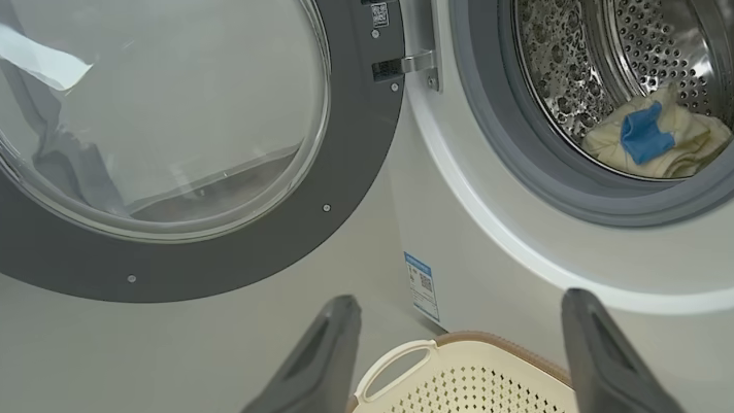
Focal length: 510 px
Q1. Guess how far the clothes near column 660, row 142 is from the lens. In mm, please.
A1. 491 millimetres

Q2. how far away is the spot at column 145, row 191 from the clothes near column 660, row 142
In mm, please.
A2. 487 millimetres

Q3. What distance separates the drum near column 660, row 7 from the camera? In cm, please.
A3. 62 centimetres

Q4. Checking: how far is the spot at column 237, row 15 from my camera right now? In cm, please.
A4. 46 centimetres

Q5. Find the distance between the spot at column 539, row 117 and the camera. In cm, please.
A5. 55 centimetres

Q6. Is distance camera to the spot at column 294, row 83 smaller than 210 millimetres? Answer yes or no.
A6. no

